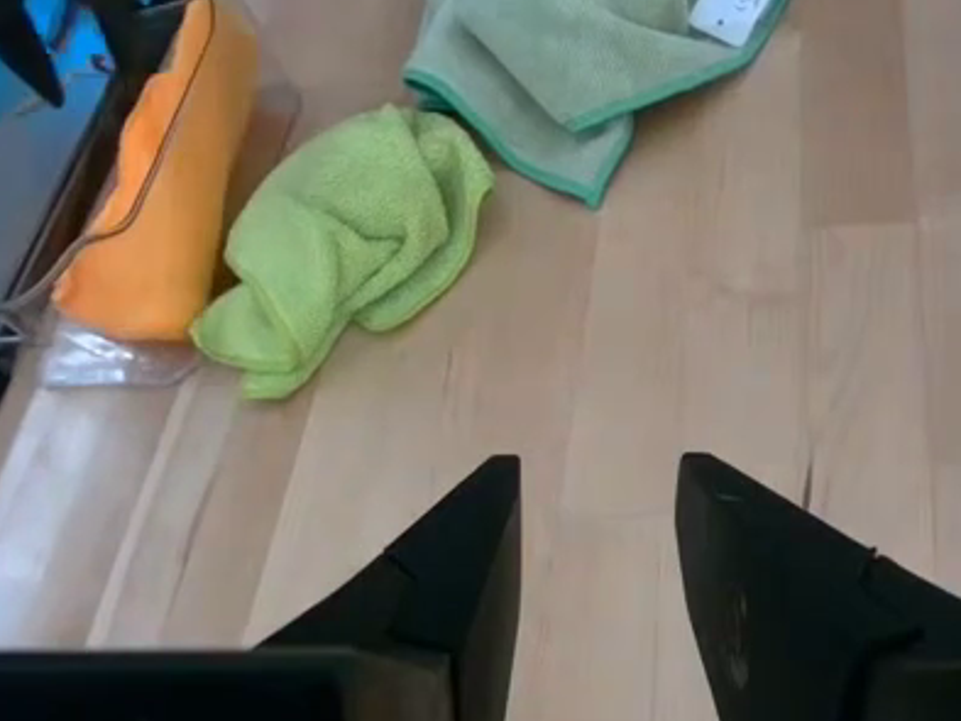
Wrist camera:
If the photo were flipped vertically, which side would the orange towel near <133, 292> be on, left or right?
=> left
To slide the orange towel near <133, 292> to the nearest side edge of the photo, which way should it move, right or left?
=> left
